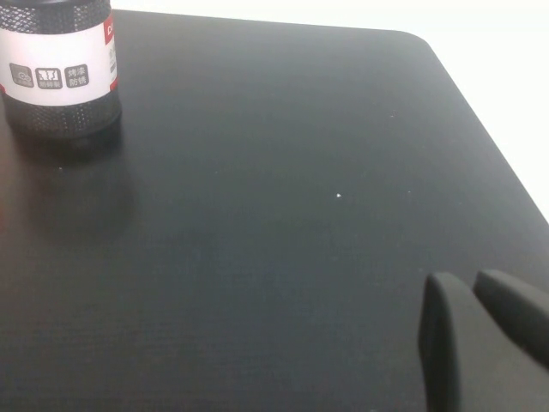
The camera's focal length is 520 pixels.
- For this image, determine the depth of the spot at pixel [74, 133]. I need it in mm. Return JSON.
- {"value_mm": 373}
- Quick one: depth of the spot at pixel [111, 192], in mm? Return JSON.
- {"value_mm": 334}
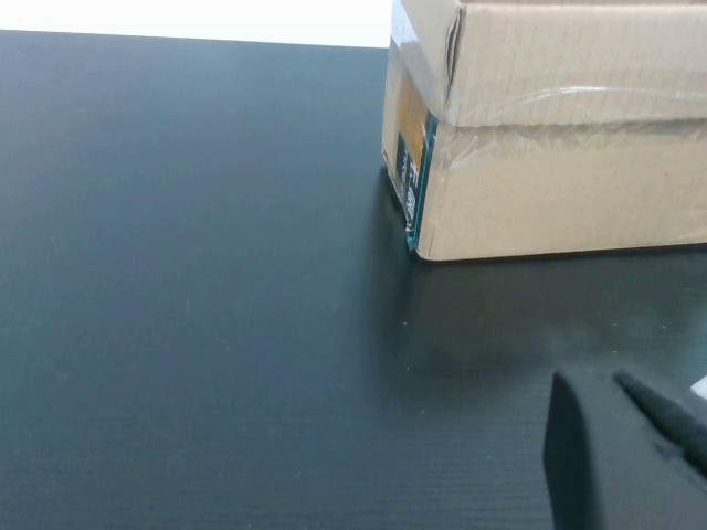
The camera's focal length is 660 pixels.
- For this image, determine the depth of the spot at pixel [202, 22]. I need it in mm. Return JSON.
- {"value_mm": 576}
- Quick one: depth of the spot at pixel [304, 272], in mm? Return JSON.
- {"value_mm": 343}
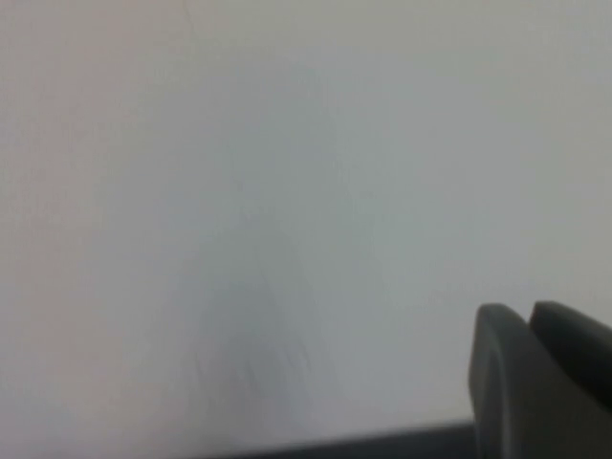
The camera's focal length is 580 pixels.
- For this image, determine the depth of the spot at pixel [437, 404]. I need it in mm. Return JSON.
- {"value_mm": 671}
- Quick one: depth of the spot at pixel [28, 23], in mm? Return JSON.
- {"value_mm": 555}
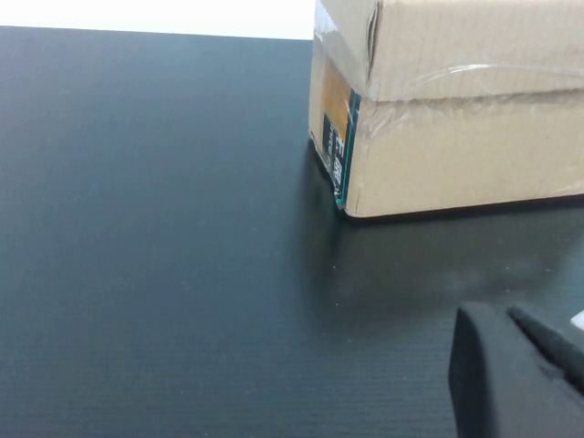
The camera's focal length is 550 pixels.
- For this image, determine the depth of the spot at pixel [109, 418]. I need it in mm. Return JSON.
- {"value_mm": 242}
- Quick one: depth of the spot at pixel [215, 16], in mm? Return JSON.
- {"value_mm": 578}
